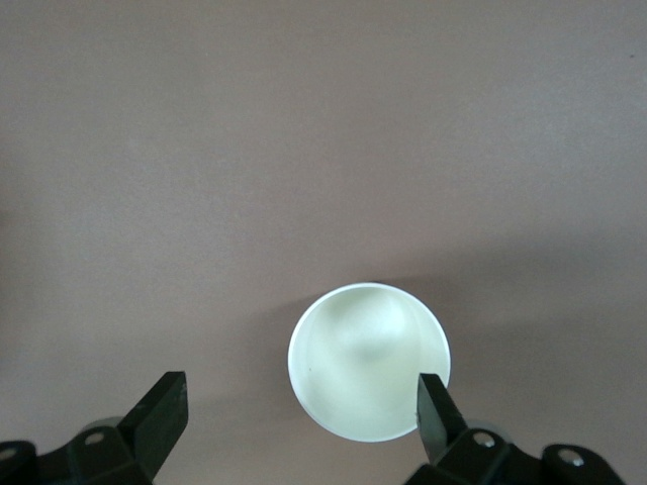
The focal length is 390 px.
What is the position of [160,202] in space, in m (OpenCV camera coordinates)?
(-0.115, -0.031, 0.270)

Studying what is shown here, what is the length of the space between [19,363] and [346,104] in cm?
29.3

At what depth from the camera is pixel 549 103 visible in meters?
0.259

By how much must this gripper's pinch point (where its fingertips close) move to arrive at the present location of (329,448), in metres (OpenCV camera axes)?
(0.012, 0.077, 0.106)

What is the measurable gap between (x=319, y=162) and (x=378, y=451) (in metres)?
0.203

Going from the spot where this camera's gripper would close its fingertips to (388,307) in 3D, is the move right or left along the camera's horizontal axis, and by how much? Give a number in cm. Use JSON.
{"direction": "right", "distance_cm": 5.2}

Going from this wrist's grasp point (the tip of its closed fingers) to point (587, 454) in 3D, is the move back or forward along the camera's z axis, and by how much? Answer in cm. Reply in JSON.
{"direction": "back", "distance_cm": 6.7}

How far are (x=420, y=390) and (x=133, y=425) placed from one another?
9.6 cm

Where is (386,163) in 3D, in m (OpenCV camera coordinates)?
(0.040, -0.056, 0.264)

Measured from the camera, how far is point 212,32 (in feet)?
0.874

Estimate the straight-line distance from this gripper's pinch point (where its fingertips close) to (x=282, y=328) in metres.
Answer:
0.107

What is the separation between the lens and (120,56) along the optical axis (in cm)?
26.9

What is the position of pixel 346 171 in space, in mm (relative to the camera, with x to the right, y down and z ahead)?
(13, -51, 265)

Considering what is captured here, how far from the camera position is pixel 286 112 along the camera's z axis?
26.6cm

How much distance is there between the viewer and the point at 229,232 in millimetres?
269

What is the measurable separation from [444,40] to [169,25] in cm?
18.8

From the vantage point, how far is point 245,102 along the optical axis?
267 mm

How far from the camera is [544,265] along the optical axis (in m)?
0.262

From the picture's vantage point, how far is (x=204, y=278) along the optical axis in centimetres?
27.0

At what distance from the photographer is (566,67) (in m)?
0.258

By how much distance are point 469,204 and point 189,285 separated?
199 millimetres

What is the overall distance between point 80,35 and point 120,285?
176 millimetres
